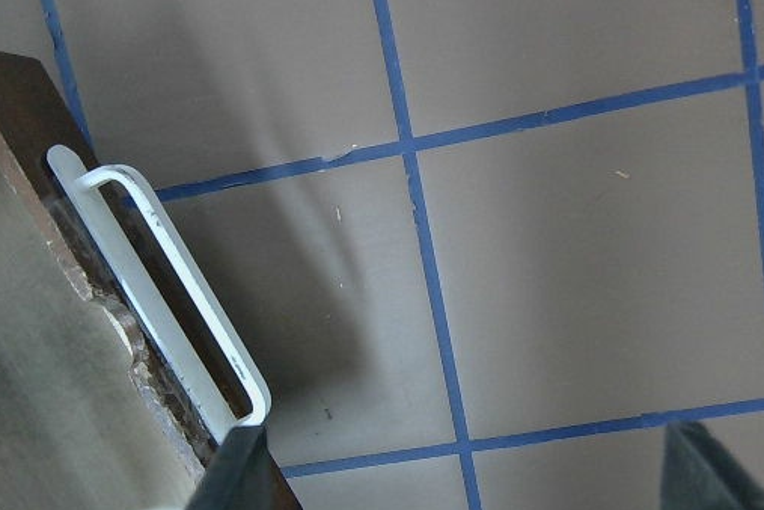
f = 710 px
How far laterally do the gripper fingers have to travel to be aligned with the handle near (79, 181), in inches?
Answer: left: 7.5 in
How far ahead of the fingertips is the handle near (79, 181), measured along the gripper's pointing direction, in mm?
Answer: 216 mm
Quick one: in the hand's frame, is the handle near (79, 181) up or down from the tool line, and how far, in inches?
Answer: up: 1.7 in
